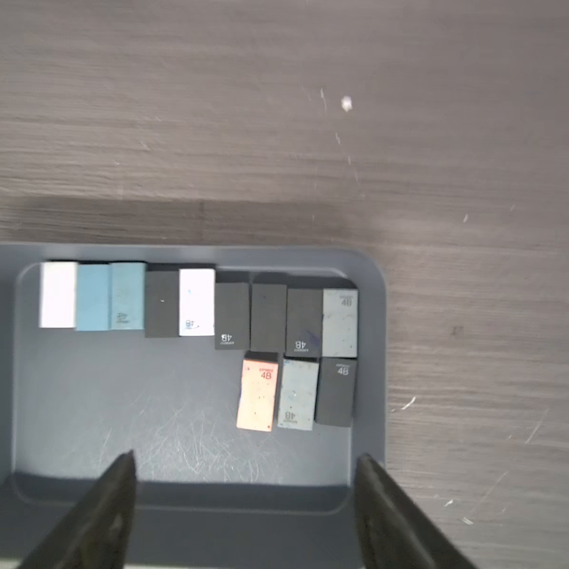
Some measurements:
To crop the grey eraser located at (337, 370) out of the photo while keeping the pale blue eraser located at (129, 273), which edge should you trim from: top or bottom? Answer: bottom
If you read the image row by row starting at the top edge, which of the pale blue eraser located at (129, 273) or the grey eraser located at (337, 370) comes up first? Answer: the pale blue eraser
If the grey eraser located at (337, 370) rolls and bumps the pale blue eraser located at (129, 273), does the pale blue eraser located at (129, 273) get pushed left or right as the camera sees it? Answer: left
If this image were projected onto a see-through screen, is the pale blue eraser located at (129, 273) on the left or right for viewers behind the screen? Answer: right
